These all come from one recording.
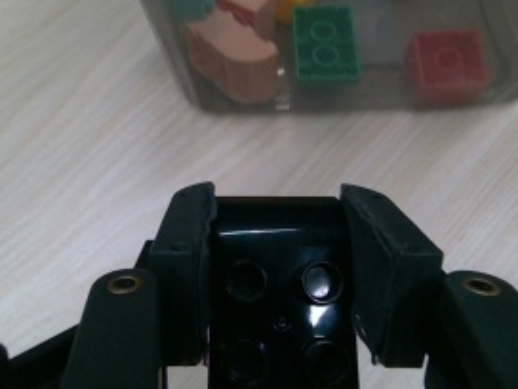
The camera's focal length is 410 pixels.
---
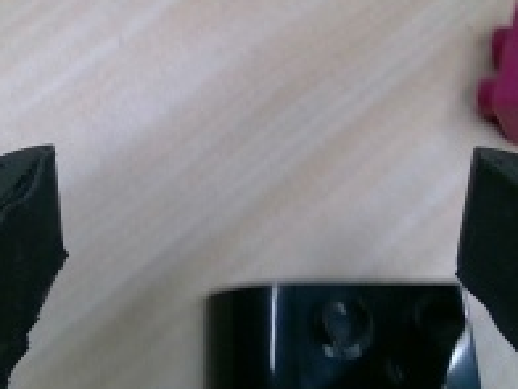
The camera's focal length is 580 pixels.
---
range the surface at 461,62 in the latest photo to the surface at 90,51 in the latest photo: 0.095 metres.
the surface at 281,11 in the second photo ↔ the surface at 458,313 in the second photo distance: 0.090 metres.
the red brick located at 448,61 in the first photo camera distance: 0.200 metres.
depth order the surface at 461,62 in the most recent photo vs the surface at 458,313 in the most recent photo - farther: The surface at 461,62 in the most recent photo.
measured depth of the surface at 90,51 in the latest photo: 0.140 metres.
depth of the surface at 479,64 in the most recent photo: 0.151 metres.
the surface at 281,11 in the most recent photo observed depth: 0.150 metres.
